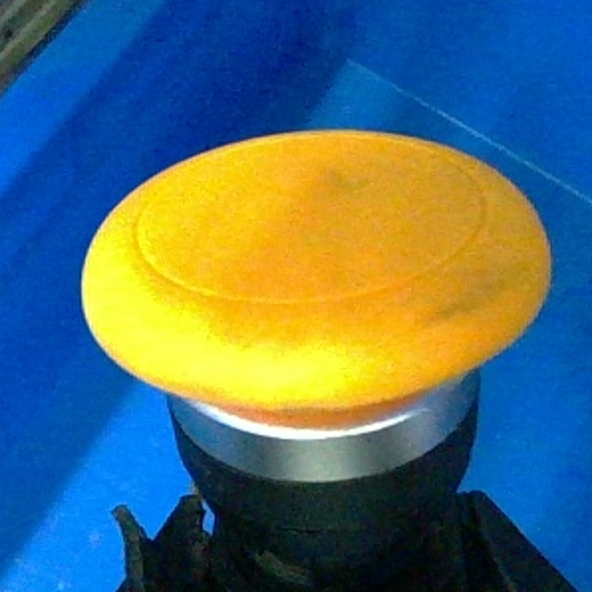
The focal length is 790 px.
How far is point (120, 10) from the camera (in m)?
0.211
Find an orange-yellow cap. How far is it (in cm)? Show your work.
Position in the image: (314, 275)
Opposite edges: (82, 278), (549, 278)
Size in the image = 549 - 82 = 467 px
Physical size ≈ 4.0 cm
Depth = focal length * physical size / size in the image = 790 * 4.0 / 467 = 6.8 cm
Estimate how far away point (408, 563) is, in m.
0.081
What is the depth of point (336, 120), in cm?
40.3
